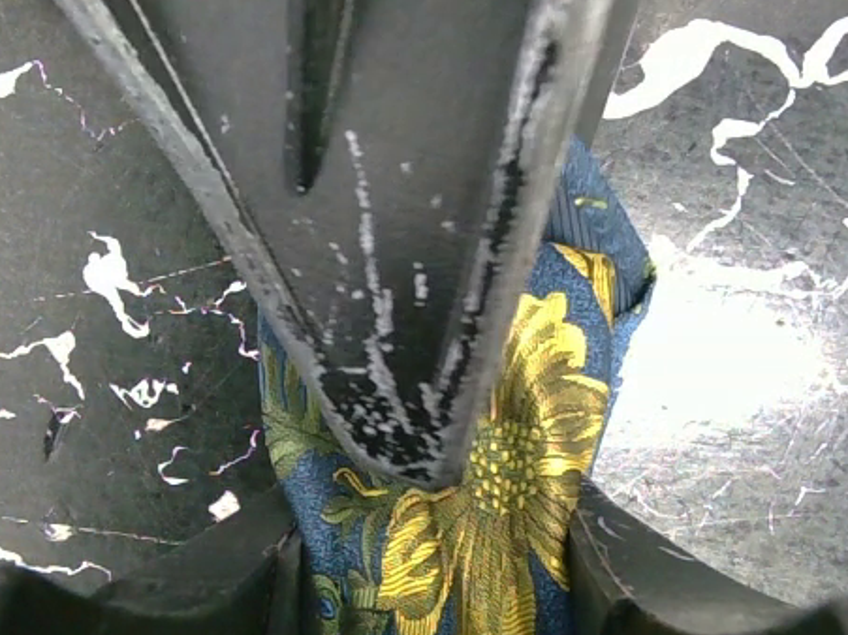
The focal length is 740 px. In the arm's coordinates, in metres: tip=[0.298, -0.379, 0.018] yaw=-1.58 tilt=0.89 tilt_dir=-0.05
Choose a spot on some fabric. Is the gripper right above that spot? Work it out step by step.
Fabric: at (439, 594)
Spot straight below the gripper: (450, 460)
Error right in the image ~ -0.004 m
Error up in the image ~ -0.012 m
Image right, in the arm's axes = (cos(yaw), sin(yaw)) = (cos(-1.58), sin(-1.58)) = (-0.009, -1.000)
Image up, in the arm's axes = (-sin(yaw), cos(yaw)) = (1.000, -0.009)
Move = error right * image right + error up * image up = -0.004 * (-0.009, -1.000) + (-0.012) * (1.000, -0.009) = (-0.012, 0.004) m
Goal = tip + move = (0.298, -0.379) + (-0.012, 0.004) = (0.286, -0.375) m
Length of the move = sqrt((-0.012)**2 + 0.004**2) = 0.013 m
Lined up (within 0.02 m)? 0.013 < 0.02, so yes
